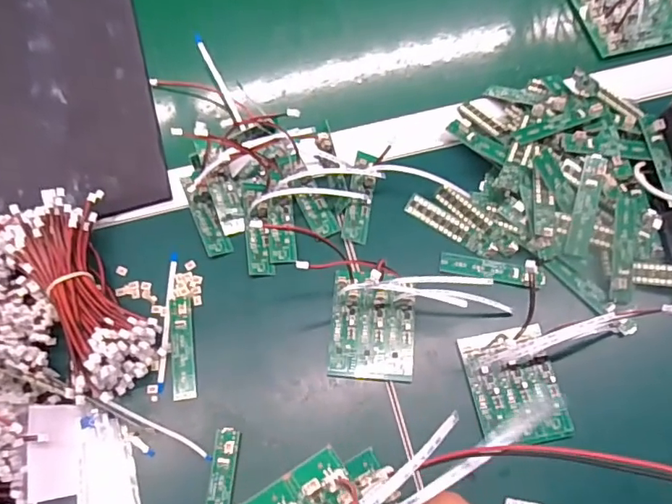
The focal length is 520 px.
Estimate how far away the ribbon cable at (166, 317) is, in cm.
43.4
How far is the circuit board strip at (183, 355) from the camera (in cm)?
42.5
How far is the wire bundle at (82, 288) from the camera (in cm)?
41.7
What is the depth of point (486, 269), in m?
0.43
